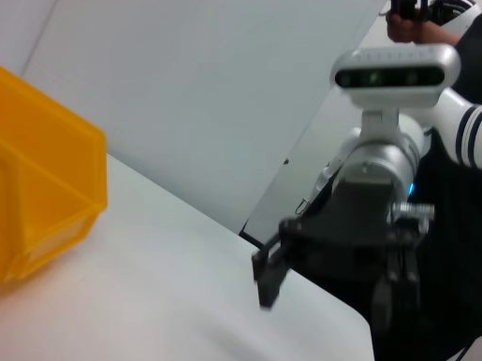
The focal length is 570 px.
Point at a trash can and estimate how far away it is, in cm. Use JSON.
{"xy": [5, 190], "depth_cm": 39.2}
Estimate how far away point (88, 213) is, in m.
0.487
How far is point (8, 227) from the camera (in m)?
0.397
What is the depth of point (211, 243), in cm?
72.9
